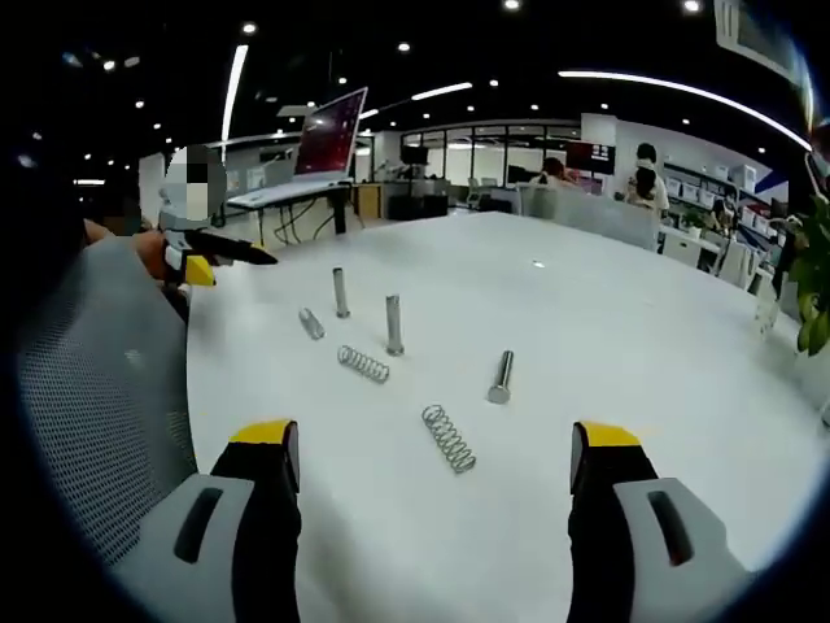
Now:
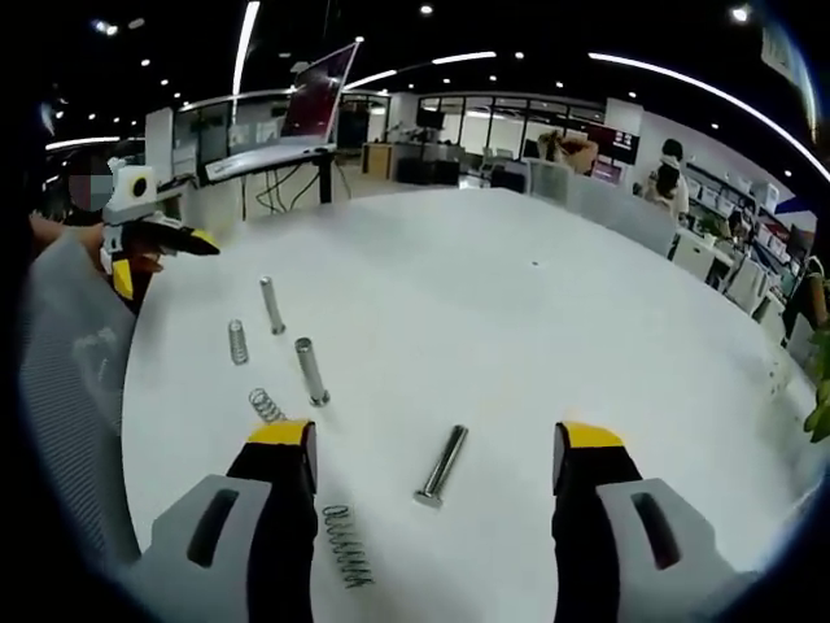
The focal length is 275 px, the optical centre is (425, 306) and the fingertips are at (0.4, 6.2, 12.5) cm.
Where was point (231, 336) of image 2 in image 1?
[304, 320]
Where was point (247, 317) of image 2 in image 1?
[312, 308]
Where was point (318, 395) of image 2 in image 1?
[394, 346]
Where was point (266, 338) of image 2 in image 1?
[335, 320]
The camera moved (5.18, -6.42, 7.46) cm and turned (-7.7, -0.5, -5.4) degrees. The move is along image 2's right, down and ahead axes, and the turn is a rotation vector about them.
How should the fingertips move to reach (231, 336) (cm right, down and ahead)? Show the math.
Same point in image 1: (304, 320)
Lens distortion: too large to triangulate
Estimated depth: about 22.2 cm
Right of the camera: about -19.3 cm
Down from the camera: about 3.1 cm
From the fingertips = (right, down, depth) - fingertips = (-19.3, 3.1, 22.2) - (0.4, 6.2, 12.5) = (-19.7, -3.1, 9.7) cm
Would the fingertips close on that exact spot? no
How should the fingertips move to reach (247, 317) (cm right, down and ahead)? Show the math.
Same point in image 1: (312, 308)
Lens distortion: too large to triangulate
Estimated depth: about 25.5 cm
Right of the camera: about -19.6 cm
Down from the camera: about 1.2 cm
From the fingertips = (right, down, depth) - fingertips = (-19.6, 1.2, 25.5) - (0.4, 6.2, 12.5) = (-20.0, -5.0, 13.0) cm
Would the fingertips close on that exact spot? no
